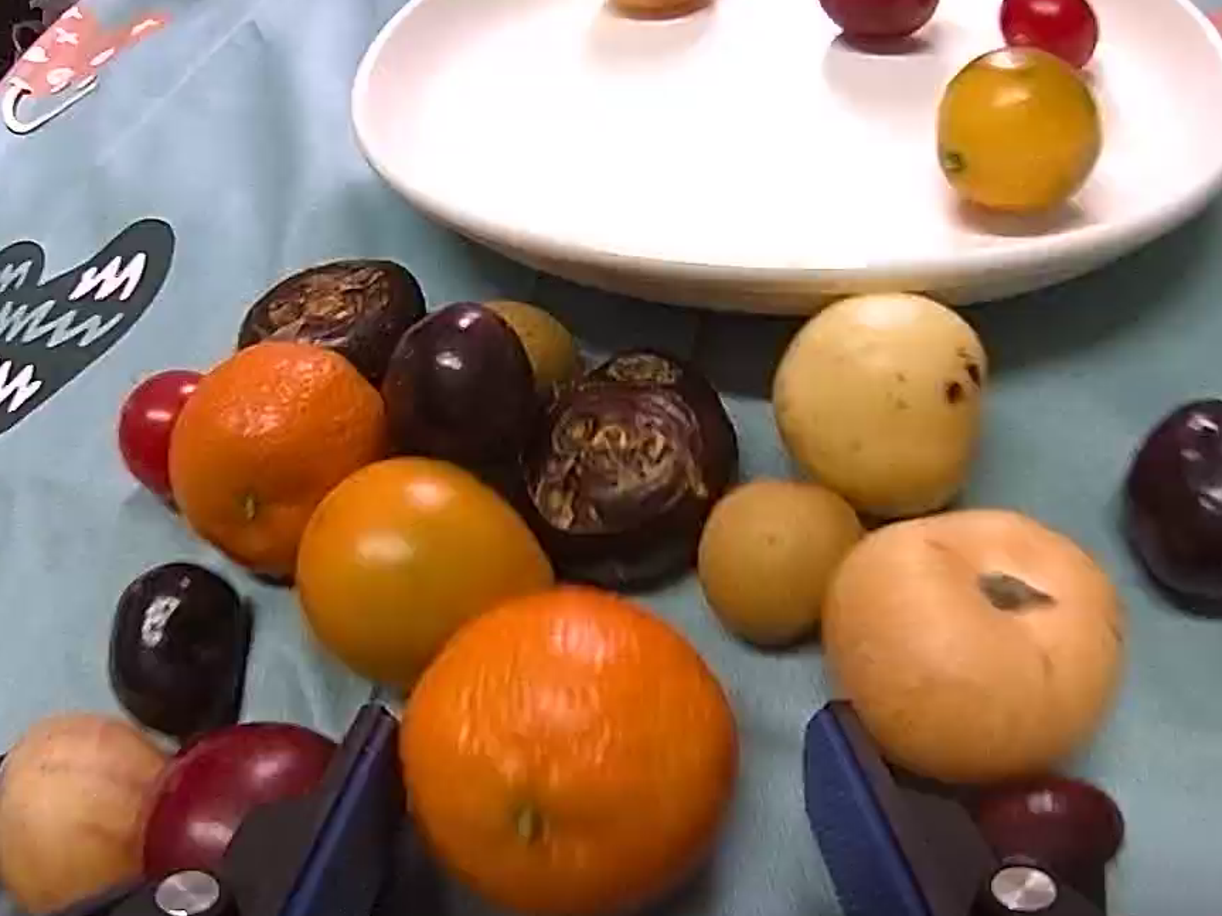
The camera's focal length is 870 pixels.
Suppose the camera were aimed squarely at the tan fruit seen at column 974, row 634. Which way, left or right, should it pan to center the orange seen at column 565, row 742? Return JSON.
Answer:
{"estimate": "left"}
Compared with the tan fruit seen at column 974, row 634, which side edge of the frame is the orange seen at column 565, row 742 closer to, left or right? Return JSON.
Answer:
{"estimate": "left"}
